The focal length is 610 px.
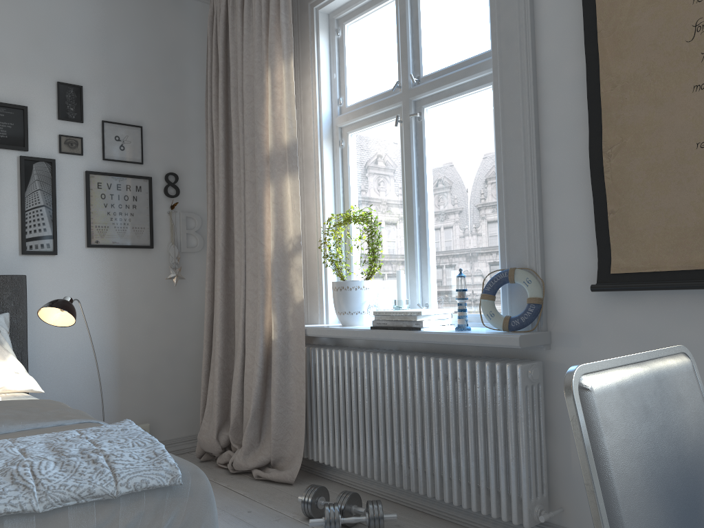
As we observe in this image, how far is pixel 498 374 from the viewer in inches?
82.6

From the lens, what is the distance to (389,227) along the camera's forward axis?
2.89 m

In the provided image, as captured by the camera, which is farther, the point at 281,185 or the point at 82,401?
the point at 82,401

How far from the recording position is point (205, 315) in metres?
3.39

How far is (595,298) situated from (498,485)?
2.43 ft

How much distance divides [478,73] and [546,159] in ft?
1.76

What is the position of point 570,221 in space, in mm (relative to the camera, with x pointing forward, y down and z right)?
(2043, -182, 732)

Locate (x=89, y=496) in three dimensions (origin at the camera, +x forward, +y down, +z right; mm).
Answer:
(1189, 432, -512)

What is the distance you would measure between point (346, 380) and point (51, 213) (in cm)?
179

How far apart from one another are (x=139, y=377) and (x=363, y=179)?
1.70m

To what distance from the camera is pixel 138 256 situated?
11.4ft

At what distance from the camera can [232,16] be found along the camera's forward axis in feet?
10.9

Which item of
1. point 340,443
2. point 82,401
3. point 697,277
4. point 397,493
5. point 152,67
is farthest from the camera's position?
point 152,67

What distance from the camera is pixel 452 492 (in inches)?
89.0

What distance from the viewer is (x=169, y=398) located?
356 centimetres

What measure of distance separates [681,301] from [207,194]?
2.52 m

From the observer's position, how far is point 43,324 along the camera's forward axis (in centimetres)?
314

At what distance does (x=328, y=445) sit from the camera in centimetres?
285

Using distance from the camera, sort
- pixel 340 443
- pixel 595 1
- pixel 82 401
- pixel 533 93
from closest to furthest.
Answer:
pixel 595 1 → pixel 533 93 → pixel 340 443 → pixel 82 401

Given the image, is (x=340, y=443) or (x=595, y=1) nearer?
(x=595, y=1)

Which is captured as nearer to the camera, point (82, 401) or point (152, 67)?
point (82, 401)

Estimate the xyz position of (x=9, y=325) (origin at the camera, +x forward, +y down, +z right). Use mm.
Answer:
(2897, 239, -1625)

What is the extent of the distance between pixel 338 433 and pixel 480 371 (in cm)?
89
